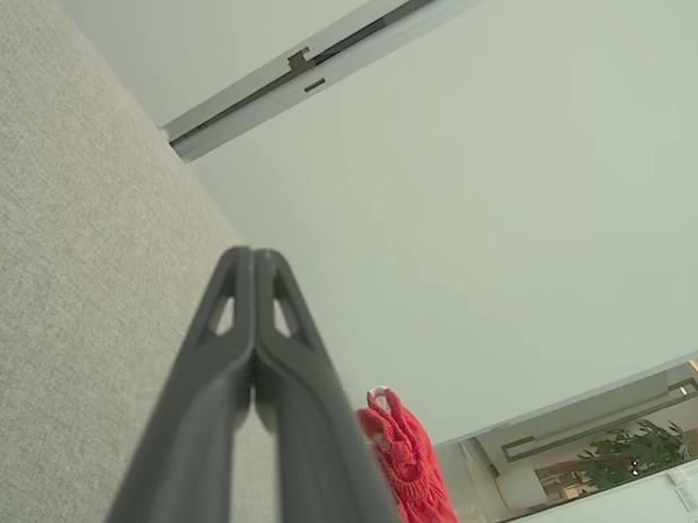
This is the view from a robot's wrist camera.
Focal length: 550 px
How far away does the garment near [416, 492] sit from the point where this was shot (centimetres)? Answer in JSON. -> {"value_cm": 50.6}
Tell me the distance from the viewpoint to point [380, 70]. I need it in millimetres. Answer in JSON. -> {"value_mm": 859}
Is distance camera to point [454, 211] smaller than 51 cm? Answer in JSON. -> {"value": false}
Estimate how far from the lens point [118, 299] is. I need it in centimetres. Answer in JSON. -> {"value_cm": 27.8}
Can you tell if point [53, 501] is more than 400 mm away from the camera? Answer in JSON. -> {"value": false}
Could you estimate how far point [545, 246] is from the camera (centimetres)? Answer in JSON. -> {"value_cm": 115.8}
